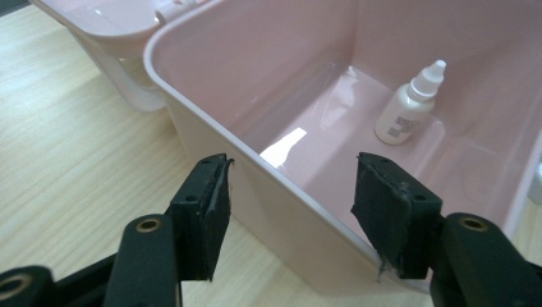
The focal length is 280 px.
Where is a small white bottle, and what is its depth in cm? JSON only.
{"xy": [409, 108], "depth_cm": 21.6}
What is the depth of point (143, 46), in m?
0.140
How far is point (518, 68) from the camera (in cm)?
19.6
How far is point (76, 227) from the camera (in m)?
0.203
